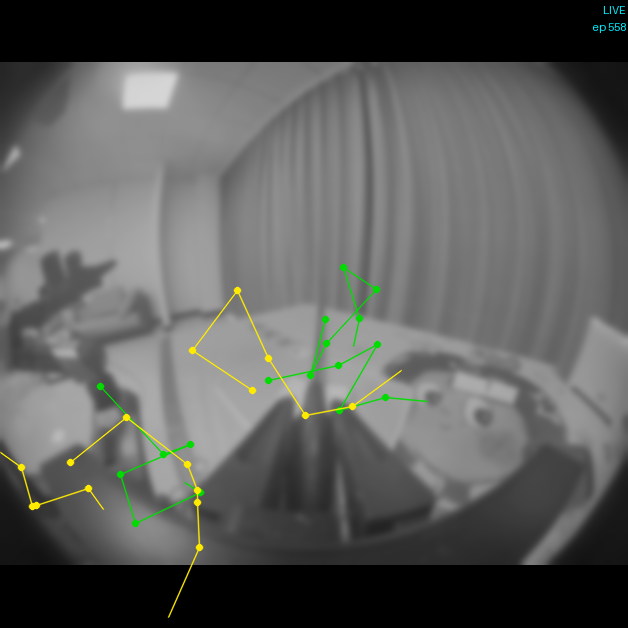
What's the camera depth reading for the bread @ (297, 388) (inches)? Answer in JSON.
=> {"result_in": 8.9}
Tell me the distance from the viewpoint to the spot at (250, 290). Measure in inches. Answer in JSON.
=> {"result_in": 89.0}
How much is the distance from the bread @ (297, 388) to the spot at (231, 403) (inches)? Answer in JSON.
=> {"result_in": 3.7}
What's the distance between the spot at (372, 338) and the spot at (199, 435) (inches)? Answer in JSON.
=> {"result_in": 15.8}
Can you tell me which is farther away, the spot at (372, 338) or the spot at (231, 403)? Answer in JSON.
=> {"result": "spot at (372, 338)"}
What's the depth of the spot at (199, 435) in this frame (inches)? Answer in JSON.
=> {"result_in": 5.8}
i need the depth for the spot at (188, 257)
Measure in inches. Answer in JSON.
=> {"result_in": 105.5}
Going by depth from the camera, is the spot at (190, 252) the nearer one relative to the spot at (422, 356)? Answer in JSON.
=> {"result": false}
